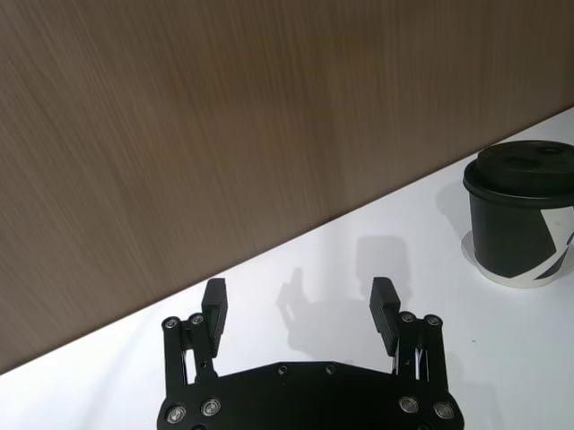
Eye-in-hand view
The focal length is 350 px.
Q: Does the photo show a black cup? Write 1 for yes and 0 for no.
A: 1
